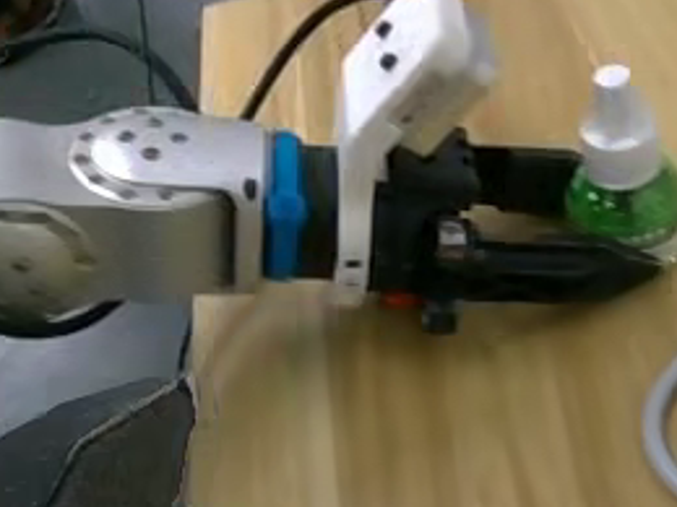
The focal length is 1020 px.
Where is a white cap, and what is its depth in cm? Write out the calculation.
Pixel: (615, 136)
Edge pixels: (622, 66), (622, 188)
Size in pixels = 188 − 66 = 122 px
True size ≈ 4.6 cm
Distance from the camera = focal length × true size ÷ size in pixels = 1020 × 4.6 ÷ 122 = 38.5 cm
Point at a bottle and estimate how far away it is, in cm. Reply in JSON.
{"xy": [628, 188], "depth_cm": 38.9}
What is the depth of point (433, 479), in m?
0.367
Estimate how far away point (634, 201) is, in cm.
39.2
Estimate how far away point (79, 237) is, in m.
0.338
